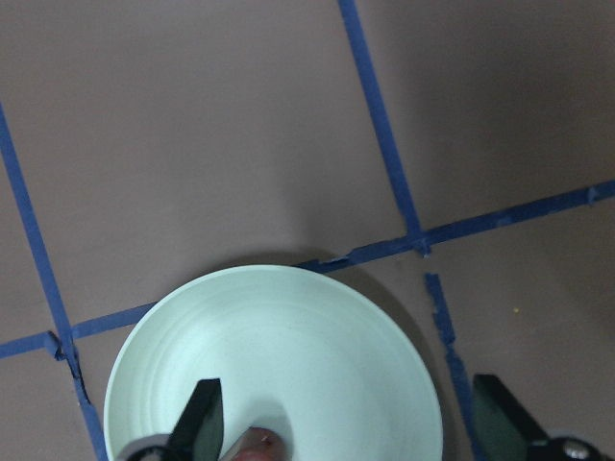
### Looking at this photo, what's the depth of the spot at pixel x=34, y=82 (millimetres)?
Measured from the camera, the spot at pixel x=34, y=82 is 289mm away.

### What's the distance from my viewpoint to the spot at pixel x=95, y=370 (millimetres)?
The image puts the spot at pixel x=95, y=370 at a depth of 295mm.

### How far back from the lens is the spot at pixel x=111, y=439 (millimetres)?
The depth of the spot at pixel x=111, y=439 is 269mm.

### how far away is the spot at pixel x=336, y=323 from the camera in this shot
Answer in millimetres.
From where the picture was taken, the spot at pixel x=336, y=323 is about 272mm away.

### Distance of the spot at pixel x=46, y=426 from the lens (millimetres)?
Relative to the camera, the spot at pixel x=46, y=426 sits at a depth of 299mm.

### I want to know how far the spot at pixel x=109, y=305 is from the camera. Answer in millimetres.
The spot at pixel x=109, y=305 is at a depth of 292mm.

